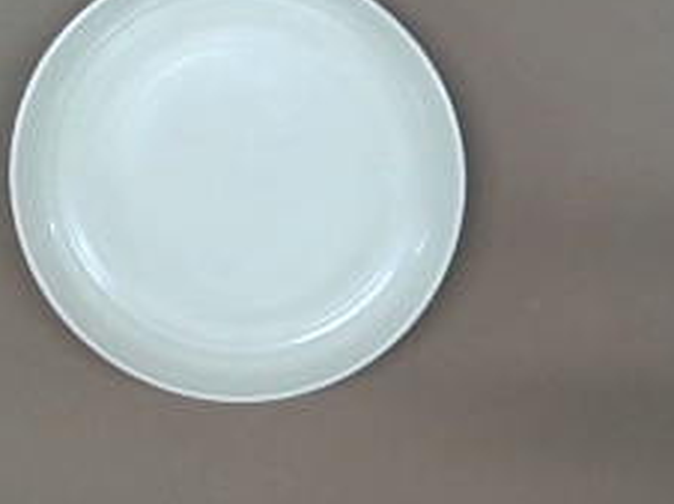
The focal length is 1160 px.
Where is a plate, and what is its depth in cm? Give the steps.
Pixel: (237, 171)
Opposite edges: (10, 178), (463, 178)
Apparent size = 463 − 10 = 453 px
Actual size ≈ 19.8 cm
Depth = focal length × actual size / apparent size = 1160 × 19.8 / 453 = 50.7 cm
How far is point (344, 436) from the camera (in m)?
0.555
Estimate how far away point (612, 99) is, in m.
0.520
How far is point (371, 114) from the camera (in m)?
0.515
